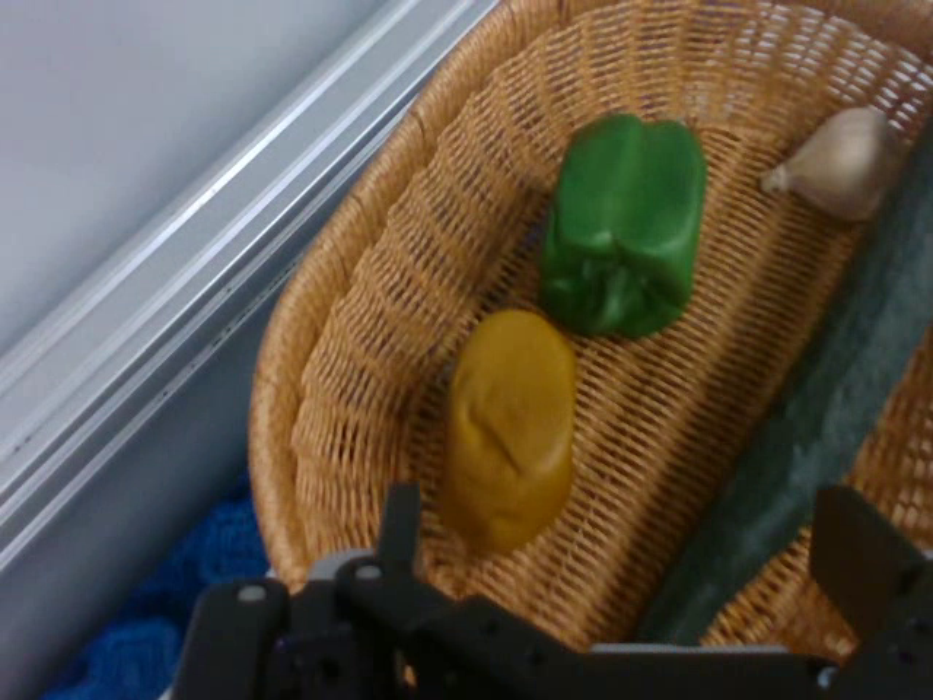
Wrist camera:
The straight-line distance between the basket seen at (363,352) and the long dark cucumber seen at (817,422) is 17.7 centimetres.
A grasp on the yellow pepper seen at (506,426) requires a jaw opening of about 4.6 centimetres.
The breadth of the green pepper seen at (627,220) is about 5.8 centimetres.
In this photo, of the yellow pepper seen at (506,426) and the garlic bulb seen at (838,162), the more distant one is the garlic bulb.
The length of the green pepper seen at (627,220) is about 9.0 centimetres.
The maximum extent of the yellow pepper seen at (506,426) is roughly 9.1 centimetres.
